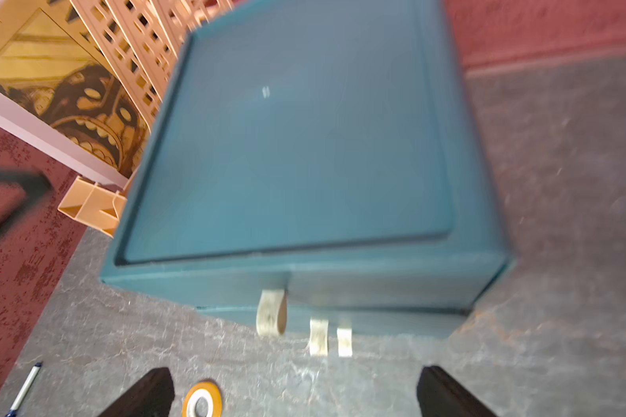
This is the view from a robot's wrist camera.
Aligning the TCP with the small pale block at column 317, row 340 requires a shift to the right.
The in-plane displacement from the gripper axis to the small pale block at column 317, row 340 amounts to 19 mm to the right and 63 mm down.
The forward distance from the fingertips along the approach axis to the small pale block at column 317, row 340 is 77 mm.
